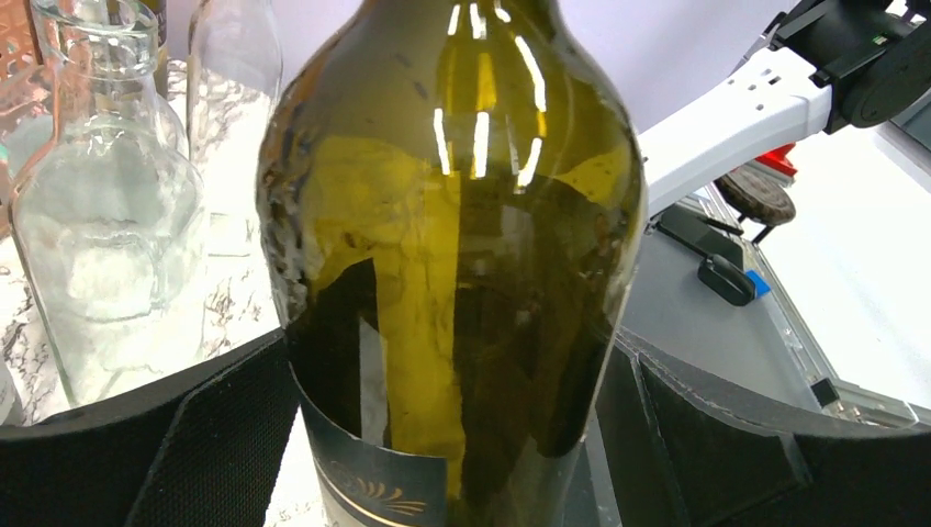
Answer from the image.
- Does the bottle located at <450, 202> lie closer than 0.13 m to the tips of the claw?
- yes
